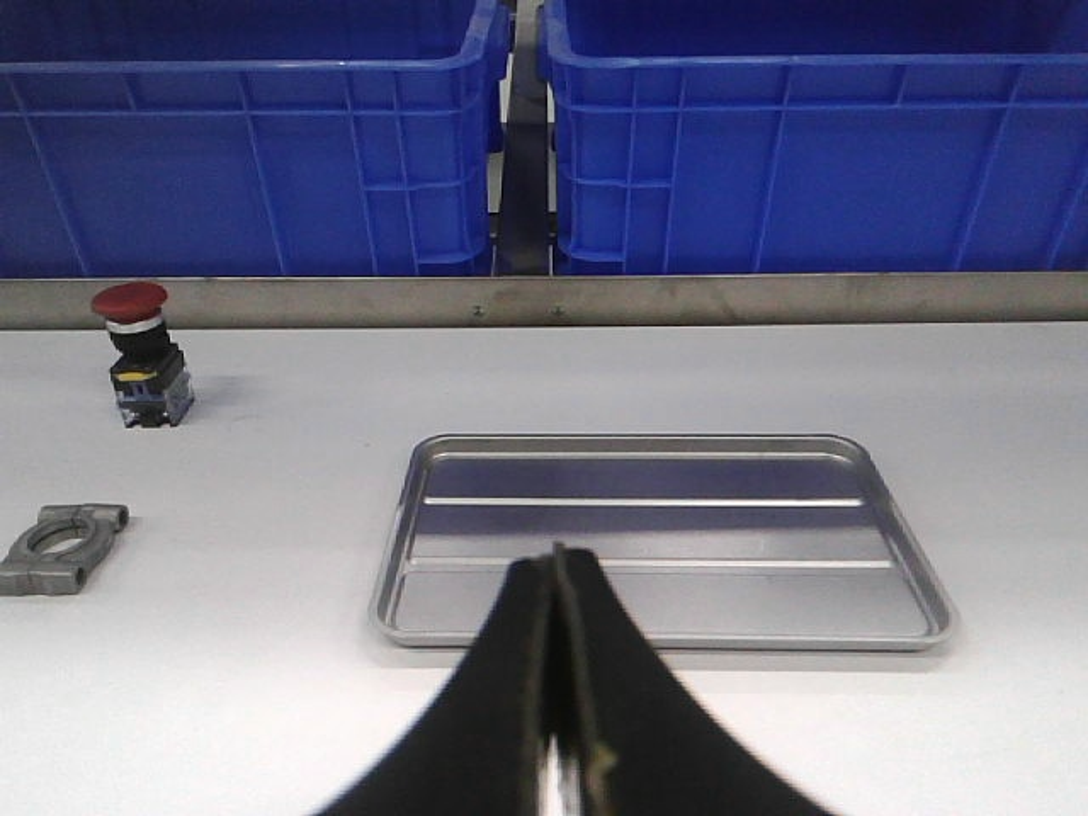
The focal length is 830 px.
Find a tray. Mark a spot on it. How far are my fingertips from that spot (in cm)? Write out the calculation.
Where the fingertips would meet: pixel (560, 618), depth ≈ 11.7 cm
Tray: pixel (735, 543), depth ≈ 38.9 cm
Ahead = object depth − fingertip depth = 38.9 − 11.7 = 27.2 cm
Right of the fingertips ≈ 8.8 cm
Down from the fingertips ≈ 4.0 cm
Distance = √(ahead² + right² + down²) = √(27.2² + 8.8² + 4.0²) = 28.9 cm
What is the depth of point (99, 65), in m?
0.51
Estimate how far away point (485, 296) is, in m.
0.59
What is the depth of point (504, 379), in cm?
53.0
